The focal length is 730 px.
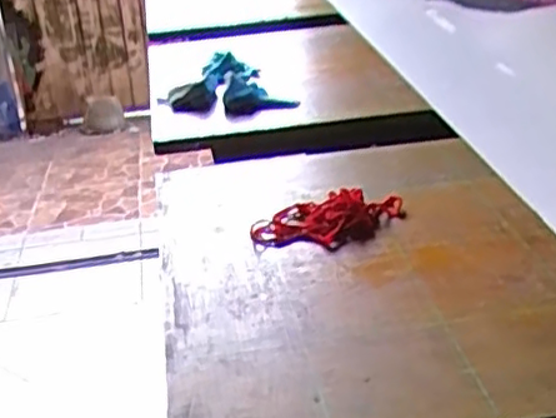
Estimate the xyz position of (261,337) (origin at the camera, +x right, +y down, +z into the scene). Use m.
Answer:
(-0.012, 0.090, 0.513)

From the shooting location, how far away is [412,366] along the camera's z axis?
0.48 m

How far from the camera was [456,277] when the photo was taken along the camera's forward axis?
56.3 centimetres

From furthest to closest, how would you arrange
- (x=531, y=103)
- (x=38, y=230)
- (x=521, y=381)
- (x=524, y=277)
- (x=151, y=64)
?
(x=38, y=230), (x=151, y=64), (x=531, y=103), (x=524, y=277), (x=521, y=381)

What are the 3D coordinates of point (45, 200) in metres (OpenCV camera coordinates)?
(-0.884, -0.031, 2.727)

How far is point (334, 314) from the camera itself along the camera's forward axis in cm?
53.2

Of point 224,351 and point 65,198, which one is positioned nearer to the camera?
point 224,351

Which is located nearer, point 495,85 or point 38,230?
point 495,85

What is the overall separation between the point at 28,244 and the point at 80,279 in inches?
14.26

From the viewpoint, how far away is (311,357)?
0.49 meters

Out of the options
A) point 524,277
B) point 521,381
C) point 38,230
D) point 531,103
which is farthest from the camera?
point 38,230

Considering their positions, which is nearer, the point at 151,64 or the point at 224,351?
the point at 224,351

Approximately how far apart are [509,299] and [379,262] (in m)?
0.10

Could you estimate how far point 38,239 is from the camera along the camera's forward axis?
2.45 meters

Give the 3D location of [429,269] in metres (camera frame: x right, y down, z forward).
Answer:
(0.119, 0.048, 0.577)

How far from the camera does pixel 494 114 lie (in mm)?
809

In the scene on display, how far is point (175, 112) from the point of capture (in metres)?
0.92

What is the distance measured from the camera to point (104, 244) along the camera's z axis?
7.481ft

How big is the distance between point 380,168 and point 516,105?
206mm

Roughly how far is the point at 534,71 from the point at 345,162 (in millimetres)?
315

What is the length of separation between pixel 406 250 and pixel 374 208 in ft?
0.19

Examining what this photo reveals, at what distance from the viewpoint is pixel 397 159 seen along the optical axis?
0.74 m

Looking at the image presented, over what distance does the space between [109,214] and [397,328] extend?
2100 mm
